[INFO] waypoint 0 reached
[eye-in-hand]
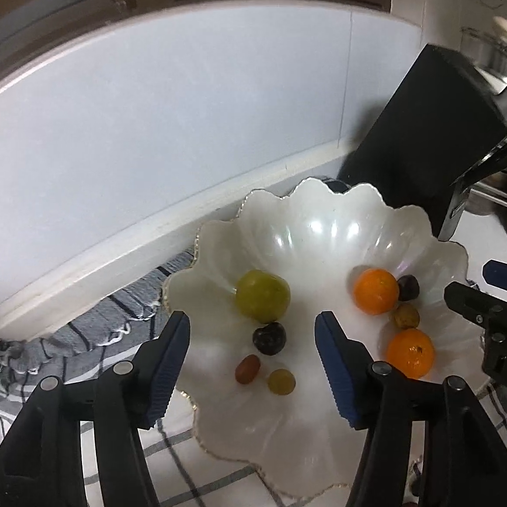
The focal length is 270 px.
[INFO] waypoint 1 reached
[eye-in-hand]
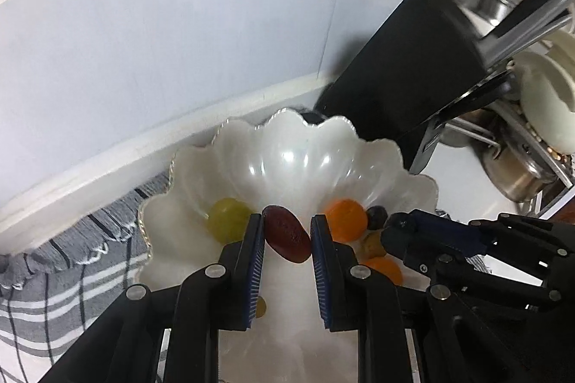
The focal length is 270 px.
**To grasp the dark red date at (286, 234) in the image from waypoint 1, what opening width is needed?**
Roughly 1.8 centimetres

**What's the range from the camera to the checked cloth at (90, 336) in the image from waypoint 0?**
Roughly 24.2 centimetres

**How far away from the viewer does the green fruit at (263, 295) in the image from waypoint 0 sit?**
Roughly 21.8 centimetres

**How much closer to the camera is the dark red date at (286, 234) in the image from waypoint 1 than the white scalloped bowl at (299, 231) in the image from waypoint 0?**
16.0 centimetres

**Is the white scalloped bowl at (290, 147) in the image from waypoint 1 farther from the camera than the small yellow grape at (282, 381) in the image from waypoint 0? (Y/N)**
Y

